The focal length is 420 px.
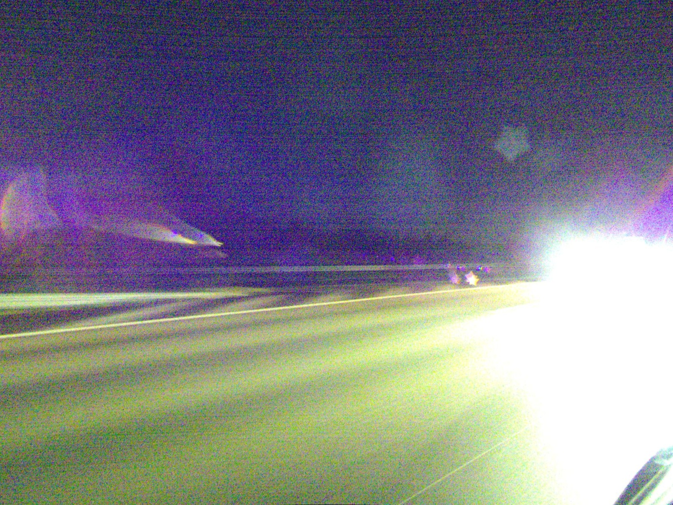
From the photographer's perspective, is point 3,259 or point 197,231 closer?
point 3,259

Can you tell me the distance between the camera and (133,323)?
8.60 m

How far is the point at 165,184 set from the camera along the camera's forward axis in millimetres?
24619

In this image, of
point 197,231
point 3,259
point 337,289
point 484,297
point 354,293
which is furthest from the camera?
point 197,231

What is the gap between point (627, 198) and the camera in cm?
6399

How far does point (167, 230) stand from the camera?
24971 mm

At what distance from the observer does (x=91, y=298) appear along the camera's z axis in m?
11.5

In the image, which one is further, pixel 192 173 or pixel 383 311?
pixel 192 173

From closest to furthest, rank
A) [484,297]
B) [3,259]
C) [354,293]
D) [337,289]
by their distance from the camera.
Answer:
[484,297], [354,293], [337,289], [3,259]

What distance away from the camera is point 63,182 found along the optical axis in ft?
39.5

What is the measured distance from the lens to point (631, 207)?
63.4 meters

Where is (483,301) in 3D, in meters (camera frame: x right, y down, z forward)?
(4.47, 1.42, 12.85)

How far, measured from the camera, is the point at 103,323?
857 centimetres

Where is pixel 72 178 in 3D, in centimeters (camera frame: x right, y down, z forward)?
(-801, -215, 1250)

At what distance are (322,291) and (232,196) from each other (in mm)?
13557

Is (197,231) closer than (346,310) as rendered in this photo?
No

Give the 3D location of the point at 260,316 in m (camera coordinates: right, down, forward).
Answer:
(-1.76, 1.43, 9.64)

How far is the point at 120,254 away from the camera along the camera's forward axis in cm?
2300

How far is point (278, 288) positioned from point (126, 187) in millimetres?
13476

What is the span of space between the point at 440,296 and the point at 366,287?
3948 mm

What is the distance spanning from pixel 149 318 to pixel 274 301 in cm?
404

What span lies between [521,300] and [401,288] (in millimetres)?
5012

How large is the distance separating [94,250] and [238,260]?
7764mm
